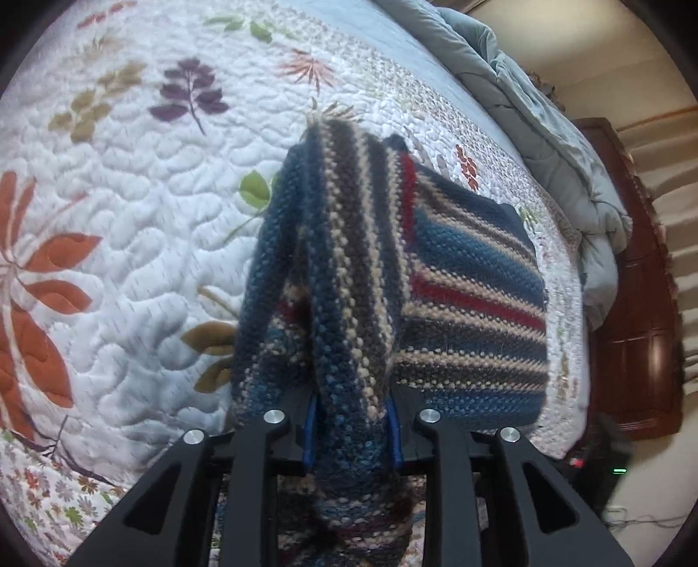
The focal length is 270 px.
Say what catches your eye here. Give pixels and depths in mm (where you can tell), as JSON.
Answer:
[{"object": "grey comforter", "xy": [545, 131], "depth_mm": 514}, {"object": "white floral quilt", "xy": [131, 227], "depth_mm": 104}, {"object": "green light", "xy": [619, 471]}, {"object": "striped knit garment", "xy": [471, 297], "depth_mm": 145}]

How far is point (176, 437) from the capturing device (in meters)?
0.099

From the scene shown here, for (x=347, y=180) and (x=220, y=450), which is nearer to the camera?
(x=220, y=450)

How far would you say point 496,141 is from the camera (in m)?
0.515

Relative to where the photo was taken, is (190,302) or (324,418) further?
(190,302)

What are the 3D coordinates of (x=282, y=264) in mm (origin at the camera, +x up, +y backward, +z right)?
(15, -123, -31)

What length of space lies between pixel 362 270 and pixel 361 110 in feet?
0.766

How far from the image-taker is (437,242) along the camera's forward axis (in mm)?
147

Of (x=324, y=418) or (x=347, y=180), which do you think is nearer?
(x=324, y=418)

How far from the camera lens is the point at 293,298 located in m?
0.116

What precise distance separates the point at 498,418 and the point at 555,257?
63.1 cm

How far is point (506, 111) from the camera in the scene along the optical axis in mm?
553

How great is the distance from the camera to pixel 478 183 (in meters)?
0.363

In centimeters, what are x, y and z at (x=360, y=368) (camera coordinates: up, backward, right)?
(-2.6, -9.3, 0.4)

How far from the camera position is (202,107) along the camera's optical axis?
0.451 feet

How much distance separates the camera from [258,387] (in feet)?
0.362

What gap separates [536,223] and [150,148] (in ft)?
2.251

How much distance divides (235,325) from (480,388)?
142 millimetres
